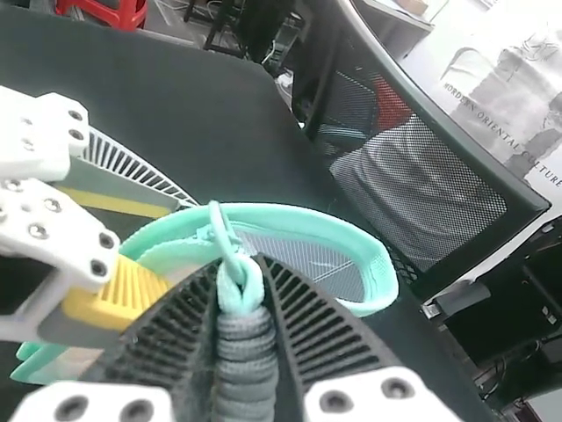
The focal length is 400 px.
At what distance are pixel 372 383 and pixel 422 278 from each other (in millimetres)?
652

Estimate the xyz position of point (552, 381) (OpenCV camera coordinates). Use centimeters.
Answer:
(90.0, 57.1, 129.1)

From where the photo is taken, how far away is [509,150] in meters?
0.705

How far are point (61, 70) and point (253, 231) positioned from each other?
430mm

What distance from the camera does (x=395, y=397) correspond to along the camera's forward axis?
2.97 inches

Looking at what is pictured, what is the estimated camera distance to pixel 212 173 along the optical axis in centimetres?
47.9

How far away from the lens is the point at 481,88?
29.03 inches

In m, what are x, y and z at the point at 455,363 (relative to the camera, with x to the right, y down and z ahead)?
(0.209, 0.184, 0.469)

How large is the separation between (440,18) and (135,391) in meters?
2.044

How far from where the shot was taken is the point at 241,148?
539mm

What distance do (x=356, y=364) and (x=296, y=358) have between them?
13 mm

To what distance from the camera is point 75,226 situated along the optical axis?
108 millimetres

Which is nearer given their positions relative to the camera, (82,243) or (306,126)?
(82,243)

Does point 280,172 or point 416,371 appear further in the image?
point 280,172

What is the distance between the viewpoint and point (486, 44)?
0.738 m

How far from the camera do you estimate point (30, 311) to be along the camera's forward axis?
4.35 inches

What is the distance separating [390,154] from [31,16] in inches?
23.22

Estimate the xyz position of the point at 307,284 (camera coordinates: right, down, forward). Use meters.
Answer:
(0.009, 0.022, 0.109)

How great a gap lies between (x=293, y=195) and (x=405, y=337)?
217mm

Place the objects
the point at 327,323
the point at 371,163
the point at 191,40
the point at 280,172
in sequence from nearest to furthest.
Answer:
the point at 327,323
the point at 280,172
the point at 371,163
the point at 191,40

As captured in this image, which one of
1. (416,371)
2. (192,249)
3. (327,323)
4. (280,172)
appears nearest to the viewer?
(327,323)

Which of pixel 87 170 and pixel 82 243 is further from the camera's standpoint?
pixel 87 170

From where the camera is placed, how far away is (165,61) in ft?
1.913
